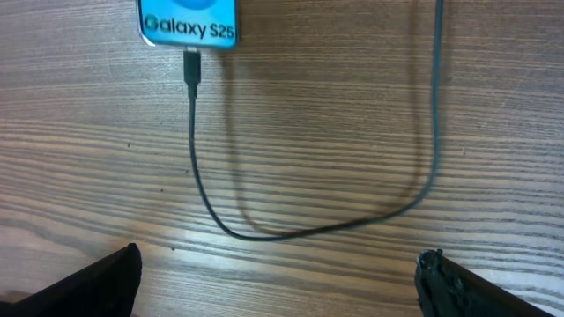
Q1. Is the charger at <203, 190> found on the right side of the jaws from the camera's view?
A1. No

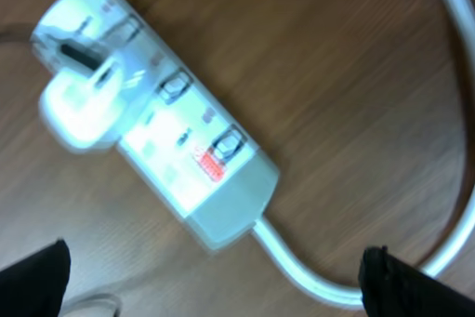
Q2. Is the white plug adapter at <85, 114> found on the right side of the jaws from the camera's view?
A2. No

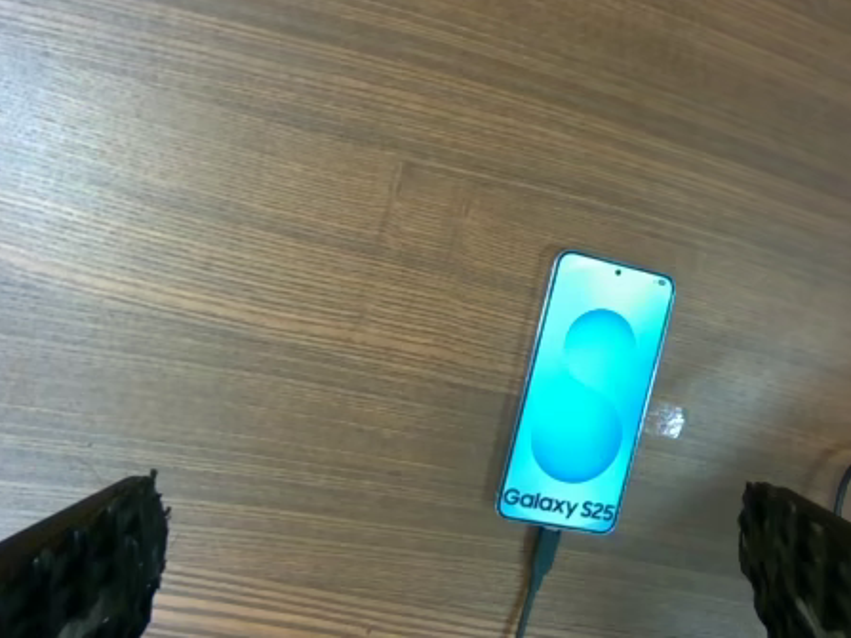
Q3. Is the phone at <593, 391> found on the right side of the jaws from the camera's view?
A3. Yes

